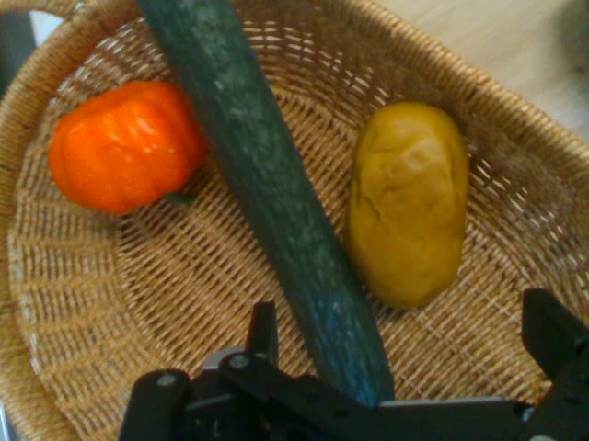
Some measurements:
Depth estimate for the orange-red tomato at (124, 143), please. 26.6cm
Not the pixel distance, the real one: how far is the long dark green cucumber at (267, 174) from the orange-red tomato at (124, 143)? 7.2cm
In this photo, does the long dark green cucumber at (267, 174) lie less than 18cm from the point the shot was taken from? No
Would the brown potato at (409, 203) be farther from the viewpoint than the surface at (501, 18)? No
